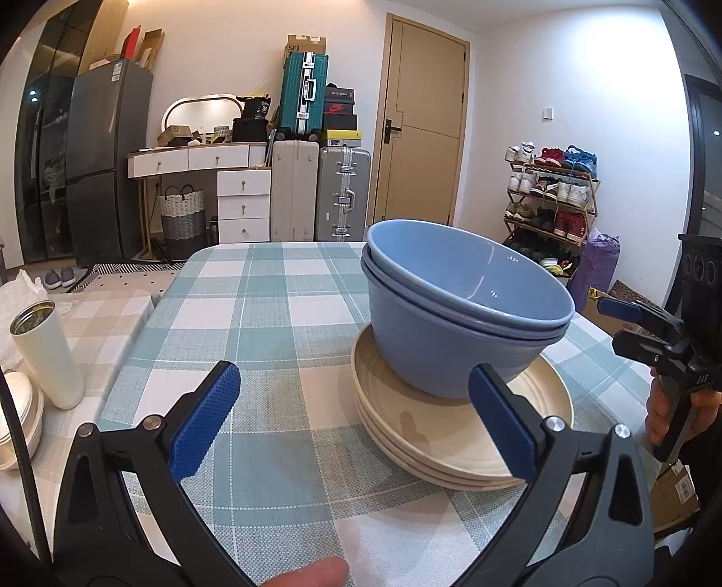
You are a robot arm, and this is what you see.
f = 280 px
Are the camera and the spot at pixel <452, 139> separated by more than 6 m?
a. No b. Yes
a
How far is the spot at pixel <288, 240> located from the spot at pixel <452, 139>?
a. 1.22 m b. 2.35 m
b
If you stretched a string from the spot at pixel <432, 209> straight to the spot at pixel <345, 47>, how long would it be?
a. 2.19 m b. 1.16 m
a
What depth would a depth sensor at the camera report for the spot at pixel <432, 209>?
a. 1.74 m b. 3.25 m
b
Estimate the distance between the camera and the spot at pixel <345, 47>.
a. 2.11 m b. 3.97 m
a
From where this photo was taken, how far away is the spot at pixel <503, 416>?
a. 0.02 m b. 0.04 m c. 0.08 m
c
